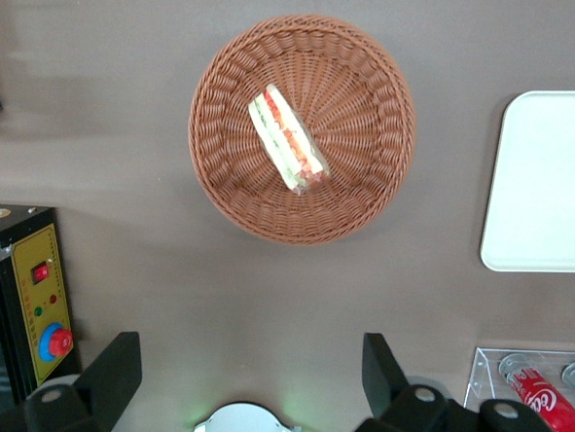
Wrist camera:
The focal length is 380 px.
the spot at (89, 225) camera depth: 23.4 in
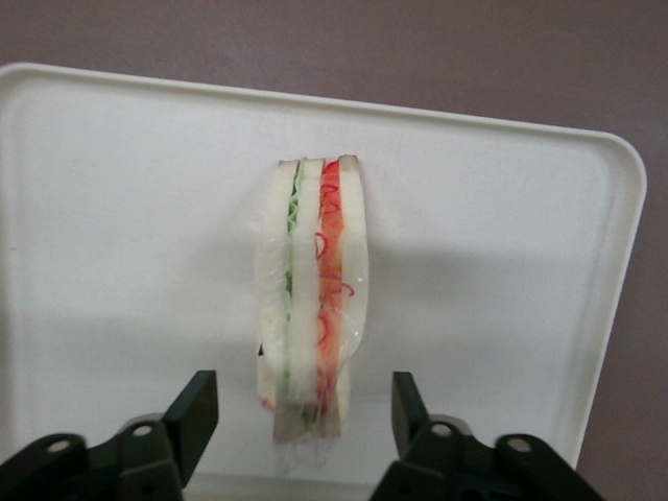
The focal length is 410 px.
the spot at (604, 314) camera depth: 10.0 in
